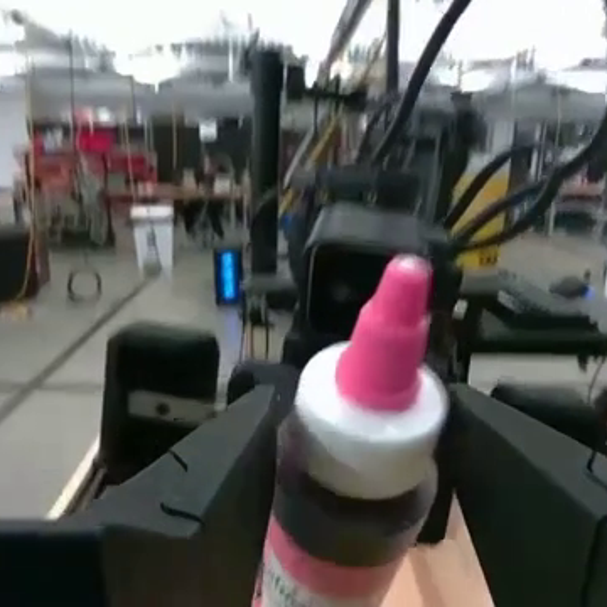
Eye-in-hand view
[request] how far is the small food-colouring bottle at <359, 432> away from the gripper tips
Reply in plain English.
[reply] The gap between the jaw tips and the small food-colouring bottle at <359, 432> is about 1.9 cm.
